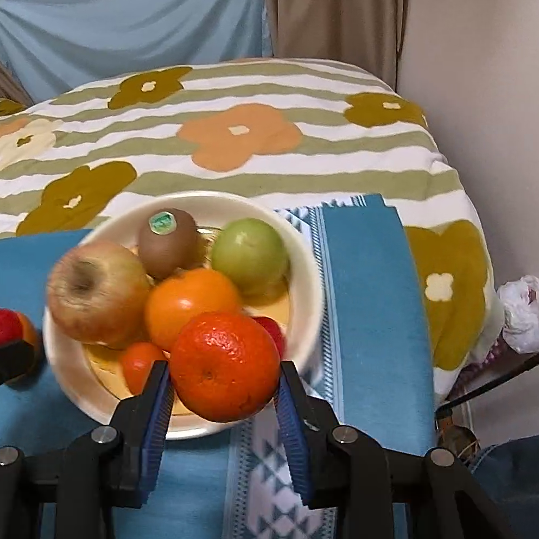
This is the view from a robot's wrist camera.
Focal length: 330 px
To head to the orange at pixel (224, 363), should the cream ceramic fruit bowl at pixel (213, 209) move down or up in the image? down
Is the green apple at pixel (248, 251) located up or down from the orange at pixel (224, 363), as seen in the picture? up
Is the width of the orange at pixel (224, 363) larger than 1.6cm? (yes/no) yes
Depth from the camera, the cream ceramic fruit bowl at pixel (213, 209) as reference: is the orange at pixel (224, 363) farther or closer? closer
